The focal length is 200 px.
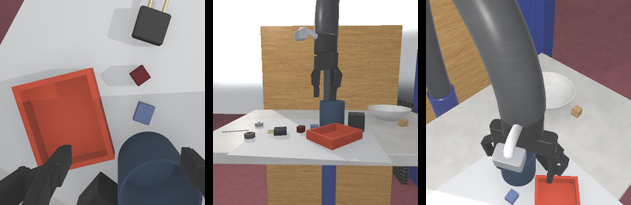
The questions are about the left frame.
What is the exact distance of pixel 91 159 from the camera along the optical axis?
10.29 inches

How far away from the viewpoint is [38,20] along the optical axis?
26.3 cm

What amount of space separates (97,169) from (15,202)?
0.571 ft

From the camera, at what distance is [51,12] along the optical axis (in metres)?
0.260

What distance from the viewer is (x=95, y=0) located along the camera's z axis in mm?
253

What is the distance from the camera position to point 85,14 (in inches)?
10.11

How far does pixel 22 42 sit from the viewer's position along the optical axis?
26.9 centimetres

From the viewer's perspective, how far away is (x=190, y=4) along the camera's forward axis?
24.4 cm

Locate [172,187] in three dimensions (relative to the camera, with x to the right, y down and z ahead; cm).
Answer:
(9.5, 11.5, 25.6)

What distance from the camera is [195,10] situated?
24.5 centimetres

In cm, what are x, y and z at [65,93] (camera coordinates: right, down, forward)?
(-4.9, -1.2, 27.3)

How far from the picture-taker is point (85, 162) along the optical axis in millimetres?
263

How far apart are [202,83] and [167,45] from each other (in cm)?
7.2

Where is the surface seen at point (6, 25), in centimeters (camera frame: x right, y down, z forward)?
(-54.7, -44.5, 118.9)
